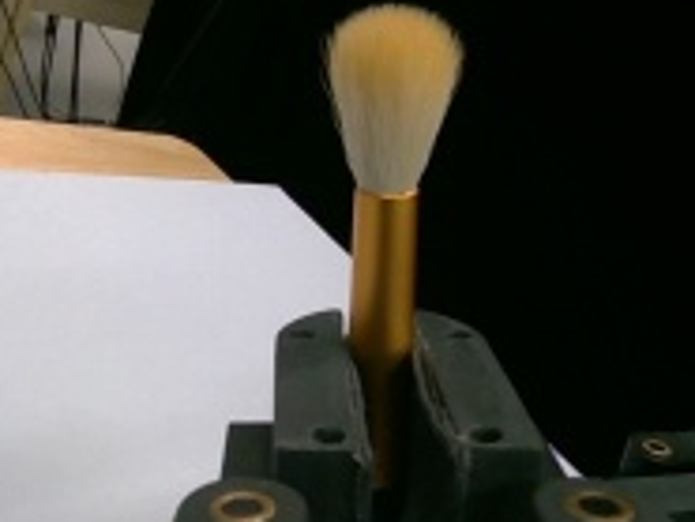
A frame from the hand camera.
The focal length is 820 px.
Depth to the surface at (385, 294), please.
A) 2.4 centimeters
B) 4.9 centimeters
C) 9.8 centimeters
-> C
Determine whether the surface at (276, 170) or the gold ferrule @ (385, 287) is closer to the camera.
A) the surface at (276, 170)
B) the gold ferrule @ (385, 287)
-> B
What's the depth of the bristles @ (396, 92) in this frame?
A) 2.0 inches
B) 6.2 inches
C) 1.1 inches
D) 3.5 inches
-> D
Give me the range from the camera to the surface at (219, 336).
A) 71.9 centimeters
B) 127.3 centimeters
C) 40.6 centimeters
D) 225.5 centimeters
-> C
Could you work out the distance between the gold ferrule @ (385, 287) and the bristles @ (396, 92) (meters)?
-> 0.023 meters
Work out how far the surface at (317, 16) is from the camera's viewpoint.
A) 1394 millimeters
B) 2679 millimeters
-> A
